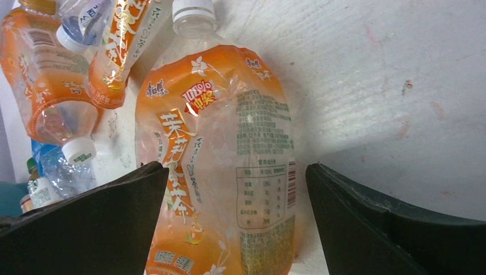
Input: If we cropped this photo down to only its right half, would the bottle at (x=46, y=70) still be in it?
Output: no
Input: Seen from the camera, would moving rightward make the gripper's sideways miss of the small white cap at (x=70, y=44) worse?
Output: yes
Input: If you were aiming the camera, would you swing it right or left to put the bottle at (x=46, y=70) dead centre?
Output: left
